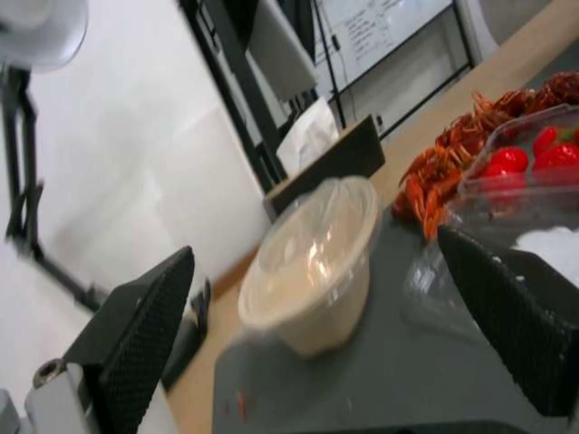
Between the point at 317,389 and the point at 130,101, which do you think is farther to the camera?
the point at 130,101

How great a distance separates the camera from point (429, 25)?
268.9 centimetres

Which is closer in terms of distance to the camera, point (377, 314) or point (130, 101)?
point (377, 314)

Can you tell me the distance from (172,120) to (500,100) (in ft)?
1.73

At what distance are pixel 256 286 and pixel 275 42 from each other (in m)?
1.06

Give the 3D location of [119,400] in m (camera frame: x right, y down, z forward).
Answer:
(-0.042, 0.034, 0.072)

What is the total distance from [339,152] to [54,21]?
0.41 metres

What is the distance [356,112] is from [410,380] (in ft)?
9.00

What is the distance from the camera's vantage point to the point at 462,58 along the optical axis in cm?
291.2

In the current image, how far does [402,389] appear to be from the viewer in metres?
0.20

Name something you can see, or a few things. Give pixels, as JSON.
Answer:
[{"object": "beige bowl", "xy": [307, 271]}]

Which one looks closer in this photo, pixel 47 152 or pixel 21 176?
pixel 21 176

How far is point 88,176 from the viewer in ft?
1.75

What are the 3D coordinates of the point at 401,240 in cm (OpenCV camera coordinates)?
(12.7, 1.8, 32.8)

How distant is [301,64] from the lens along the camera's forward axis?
1.12m

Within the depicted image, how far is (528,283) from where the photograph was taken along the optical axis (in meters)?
0.08

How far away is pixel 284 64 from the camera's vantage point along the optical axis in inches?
48.35

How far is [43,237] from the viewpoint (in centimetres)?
52.4
